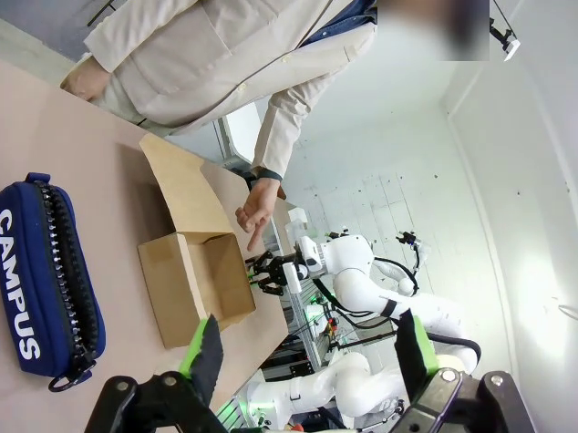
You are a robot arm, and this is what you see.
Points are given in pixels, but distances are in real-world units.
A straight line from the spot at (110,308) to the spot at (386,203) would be 3.12 meters long.
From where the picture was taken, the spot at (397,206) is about 3.24 meters away.
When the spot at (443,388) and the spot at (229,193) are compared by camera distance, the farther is the spot at (229,193).
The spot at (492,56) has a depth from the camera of 1.86 meters.
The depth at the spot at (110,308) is 0.42 meters.
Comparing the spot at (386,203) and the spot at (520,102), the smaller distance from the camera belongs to the spot at (520,102).
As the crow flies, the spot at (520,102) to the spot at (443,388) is 2.42 meters.
